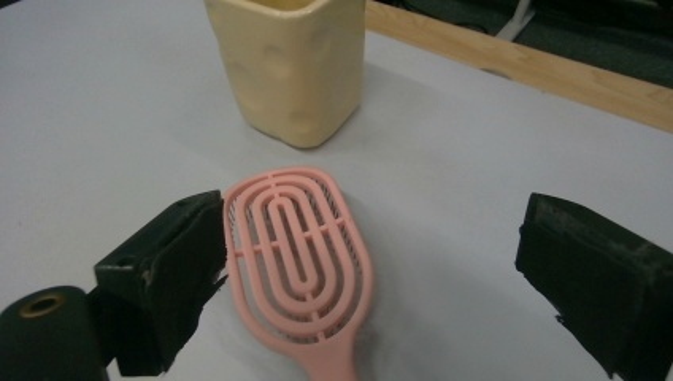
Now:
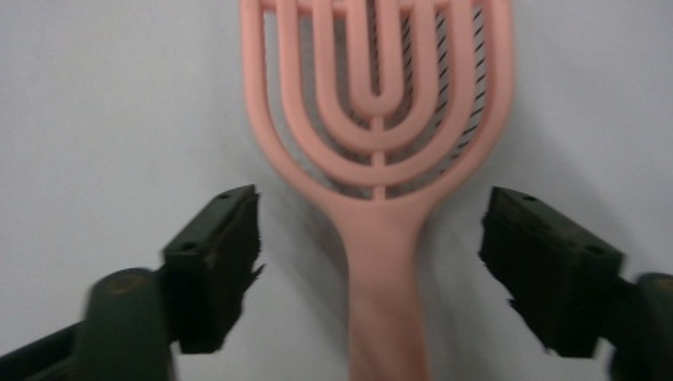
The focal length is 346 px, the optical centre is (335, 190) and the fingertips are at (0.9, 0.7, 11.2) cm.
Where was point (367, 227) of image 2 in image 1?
[318, 359]
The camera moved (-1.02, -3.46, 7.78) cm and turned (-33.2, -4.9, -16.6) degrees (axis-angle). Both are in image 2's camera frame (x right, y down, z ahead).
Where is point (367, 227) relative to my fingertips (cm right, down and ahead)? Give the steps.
Match in image 1: (318, 359)
Lens distortion: small
With the camera's turn undone = (318, 359) rotated by (33.2, 4.9, 16.6) degrees = (333, 142)
Disparity in y = 142 - 227 = -85 px
Pixels from centre = 142 - 190 = -48 px
Depth = (focal length · move down - pixels from centre · move ahead) / disparity = (346 · (-3.46) - (-48) · 7.78) / (-85) = (-1197.16 - (-373.44)) / (-85) = -823.72 / (-85) = 9.7 cm
Right of the camera = (x - centre x) · depth / focal length = (367 - 335) · 9.7 / 346 = 0.9 cm
Down from the camera = (y - centre y) · depth / focal length = (227 - 190) · 9.7 / 346 = 1.0 cm
Offset = (right, down, depth) - fingertips = (0.9, 1.0, 9.7) - (0.9, 0.7, 11.2) = (0.0, 0.3, -1.5) cm
Would the fingertips close on that exact spot? yes
